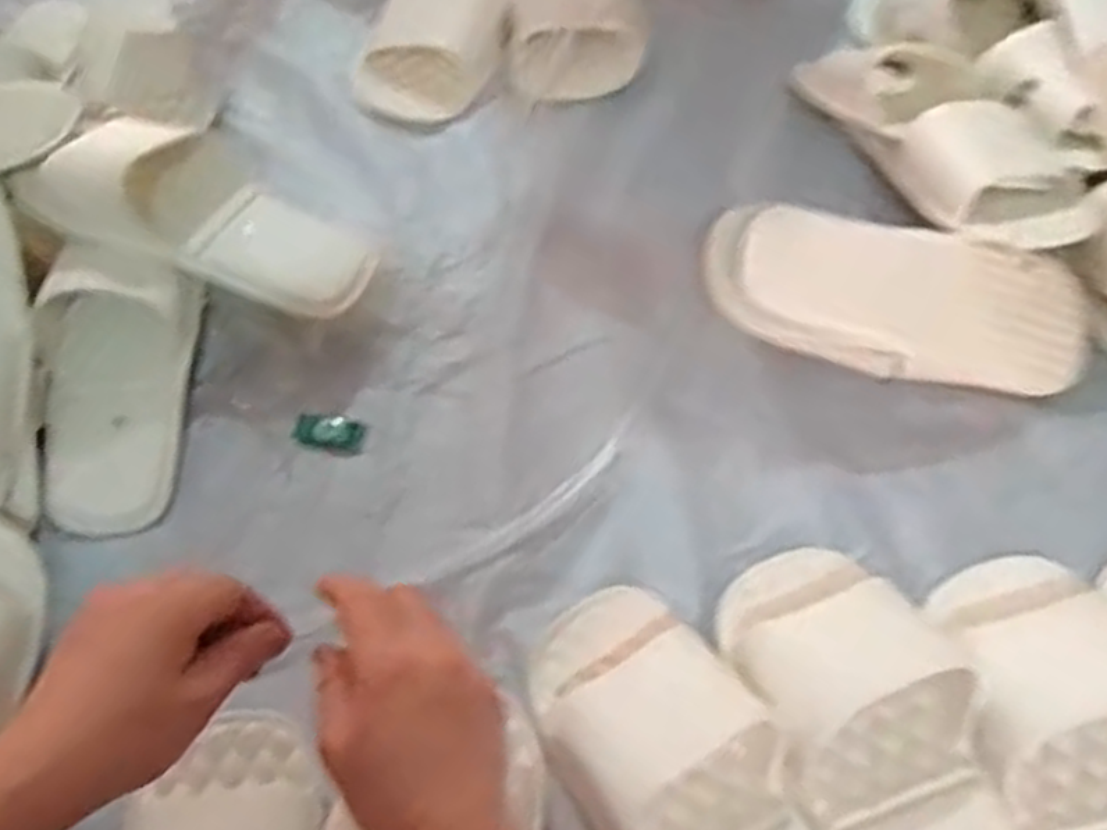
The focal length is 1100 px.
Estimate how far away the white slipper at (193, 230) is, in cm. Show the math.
Opposite edges: (16, 174), (363, 295)
Actual size parallel to the image plane ~ 24.7 cm
Size in the image = sqrt((363 - 16)**2 + (295 - 174)**2) = 367 px
Distance from the camera = focal length * actual size / size in the image = 1100 * 24.7 / 367 = 74.0 cm
